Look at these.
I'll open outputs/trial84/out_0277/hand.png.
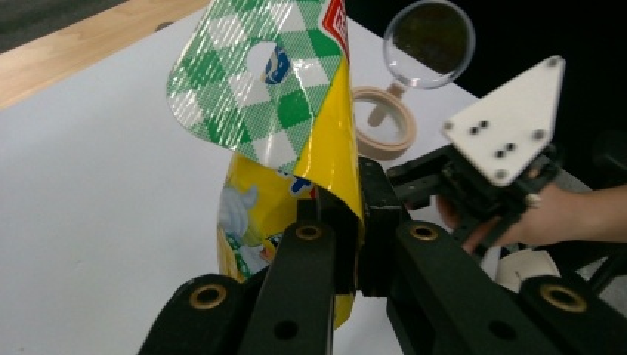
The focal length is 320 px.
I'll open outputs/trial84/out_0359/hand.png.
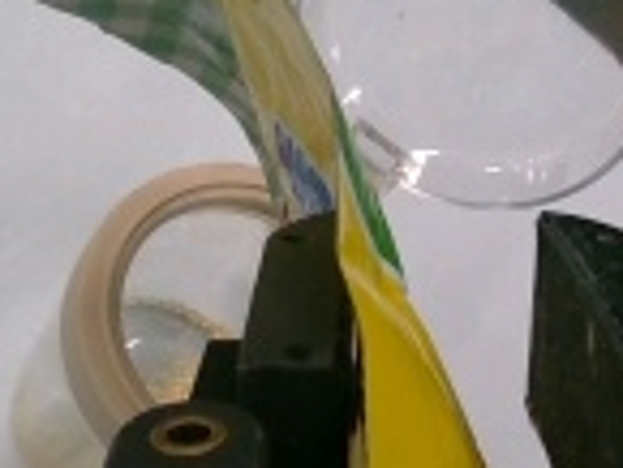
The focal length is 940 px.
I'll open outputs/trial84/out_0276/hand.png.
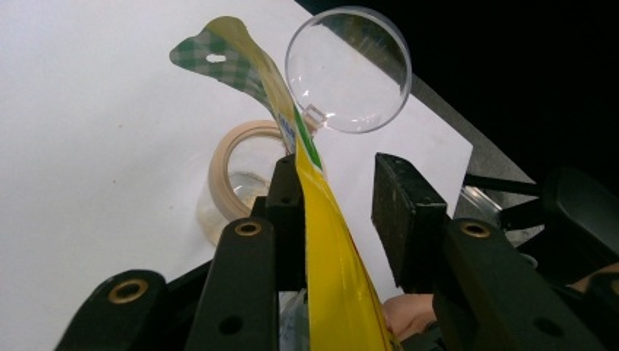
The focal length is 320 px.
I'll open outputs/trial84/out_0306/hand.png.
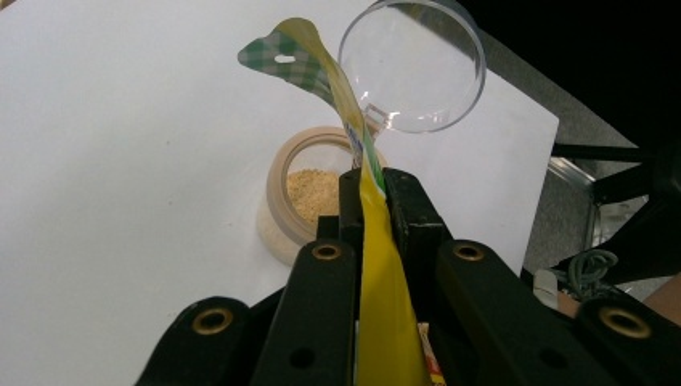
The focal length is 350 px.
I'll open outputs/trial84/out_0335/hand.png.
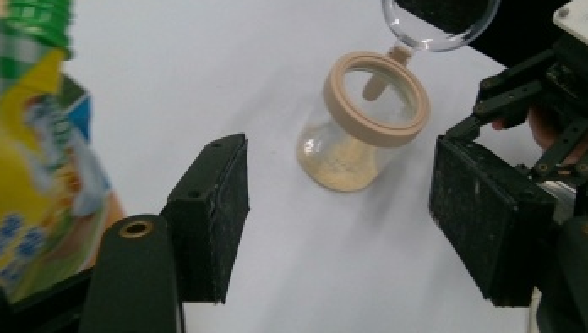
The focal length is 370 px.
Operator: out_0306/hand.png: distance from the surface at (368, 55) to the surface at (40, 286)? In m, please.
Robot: About 0.257 m.
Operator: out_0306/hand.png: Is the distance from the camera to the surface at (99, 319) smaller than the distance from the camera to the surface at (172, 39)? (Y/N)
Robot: Y.
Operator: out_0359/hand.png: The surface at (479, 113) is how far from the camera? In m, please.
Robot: About 0.212 m.
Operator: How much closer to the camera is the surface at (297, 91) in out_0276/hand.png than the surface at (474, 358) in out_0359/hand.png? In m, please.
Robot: 0.131 m.
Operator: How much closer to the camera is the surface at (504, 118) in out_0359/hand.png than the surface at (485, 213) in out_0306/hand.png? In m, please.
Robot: 0.145 m.
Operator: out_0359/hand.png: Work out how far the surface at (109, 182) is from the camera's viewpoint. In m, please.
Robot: About 0.314 m.
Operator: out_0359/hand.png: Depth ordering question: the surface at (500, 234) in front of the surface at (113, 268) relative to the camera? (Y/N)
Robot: N.
